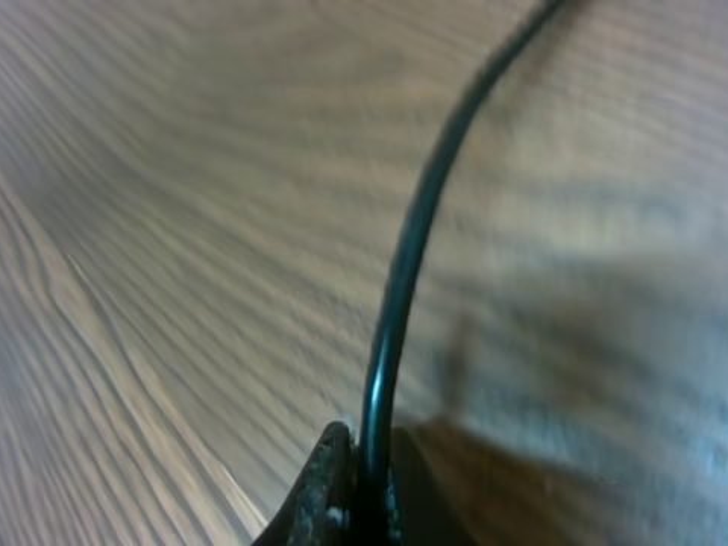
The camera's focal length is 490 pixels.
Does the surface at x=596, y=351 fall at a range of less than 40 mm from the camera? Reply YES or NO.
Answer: NO
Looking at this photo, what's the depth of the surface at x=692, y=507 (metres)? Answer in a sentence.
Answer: The surface at x=692, y=507 is at a depth of 0.090 m.
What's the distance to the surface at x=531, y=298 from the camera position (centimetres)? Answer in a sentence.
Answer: Seen from the camera, the surface at x=531, y=298 lies at a depth of 11.2 cm.
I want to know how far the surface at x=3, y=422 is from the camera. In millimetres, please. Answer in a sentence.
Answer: The camera sees the surface at x=3, y=422 at a depth of 172 mm.
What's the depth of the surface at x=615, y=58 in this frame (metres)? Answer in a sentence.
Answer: In this image, the depth of the surface at x=615, y=58 is roughly 0.120 m.
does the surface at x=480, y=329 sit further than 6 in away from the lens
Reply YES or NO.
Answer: NO
